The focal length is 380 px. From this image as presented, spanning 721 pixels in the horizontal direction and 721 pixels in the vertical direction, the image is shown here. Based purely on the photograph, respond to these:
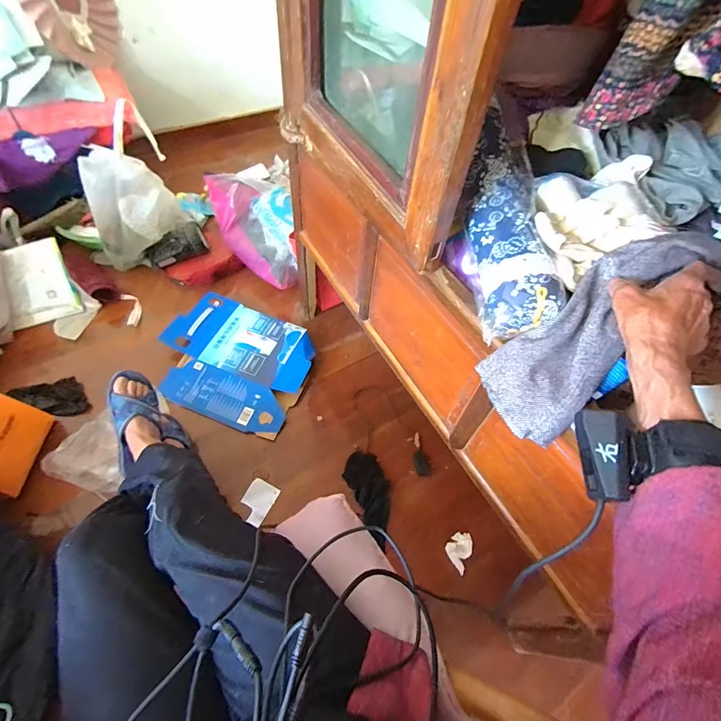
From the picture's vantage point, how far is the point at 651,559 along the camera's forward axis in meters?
0.254

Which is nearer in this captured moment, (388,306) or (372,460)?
(388,306)

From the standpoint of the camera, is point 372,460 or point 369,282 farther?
point 372,460

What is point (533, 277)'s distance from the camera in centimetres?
42.0

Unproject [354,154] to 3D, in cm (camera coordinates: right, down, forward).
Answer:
(-0.8, -30.4, 56.5)

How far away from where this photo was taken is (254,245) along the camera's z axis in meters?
1.268

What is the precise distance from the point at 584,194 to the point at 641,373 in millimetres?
294

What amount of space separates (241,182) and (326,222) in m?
0.603

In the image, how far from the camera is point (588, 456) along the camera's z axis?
306 mm

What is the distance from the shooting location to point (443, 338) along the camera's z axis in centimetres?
56.8

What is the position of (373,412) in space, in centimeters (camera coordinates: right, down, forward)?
(3.7, 14.2, 104.4)

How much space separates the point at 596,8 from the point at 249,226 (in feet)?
3.297

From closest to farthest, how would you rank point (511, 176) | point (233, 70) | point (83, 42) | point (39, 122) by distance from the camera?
1. point (511, 176)
2. point (39, 122)
3. point (83, 42)
4. point (233, 70)

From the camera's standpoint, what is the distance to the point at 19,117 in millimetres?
1061

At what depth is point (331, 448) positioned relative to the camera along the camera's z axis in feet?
3.196

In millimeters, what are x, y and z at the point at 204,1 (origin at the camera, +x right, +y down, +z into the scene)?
(-586, -1354, 1440)

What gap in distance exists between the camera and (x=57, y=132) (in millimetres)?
1116

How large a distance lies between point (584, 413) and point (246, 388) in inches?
34.49

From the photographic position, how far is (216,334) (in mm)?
1114

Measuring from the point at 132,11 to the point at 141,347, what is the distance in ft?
3.860

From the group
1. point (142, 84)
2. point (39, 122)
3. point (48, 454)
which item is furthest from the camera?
point (142, 84)

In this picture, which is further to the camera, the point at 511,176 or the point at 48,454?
the point at 48,454

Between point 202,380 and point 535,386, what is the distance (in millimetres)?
885
